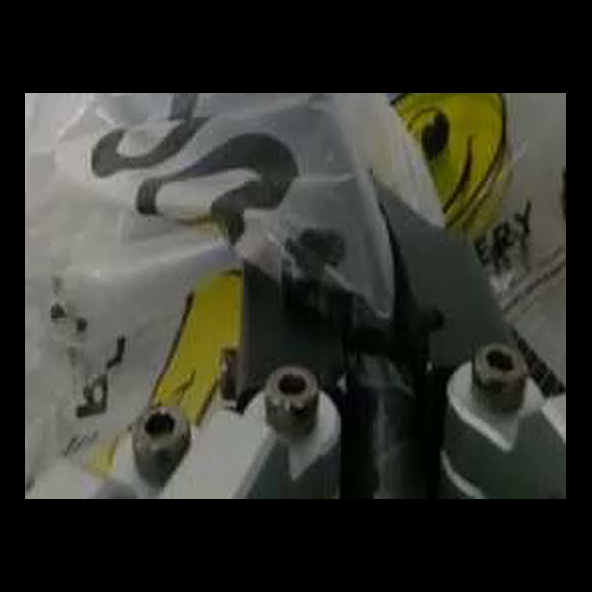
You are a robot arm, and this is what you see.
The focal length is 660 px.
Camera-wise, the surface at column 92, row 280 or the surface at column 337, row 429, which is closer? the surface at column 337, row 429
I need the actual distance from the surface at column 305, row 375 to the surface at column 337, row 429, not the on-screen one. 7 mm
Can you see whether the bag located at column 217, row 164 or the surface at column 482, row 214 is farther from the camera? the surface at column 482, row 214
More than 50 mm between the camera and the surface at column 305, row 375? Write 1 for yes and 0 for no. 1
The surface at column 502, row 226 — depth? 356 mm
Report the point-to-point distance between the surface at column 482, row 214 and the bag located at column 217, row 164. 269 mm
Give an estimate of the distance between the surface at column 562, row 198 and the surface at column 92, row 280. 274 mm
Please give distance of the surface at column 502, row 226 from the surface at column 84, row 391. 253 mm
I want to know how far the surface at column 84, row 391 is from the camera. 172 mm
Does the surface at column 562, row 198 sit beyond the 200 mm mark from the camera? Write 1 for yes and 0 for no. 1
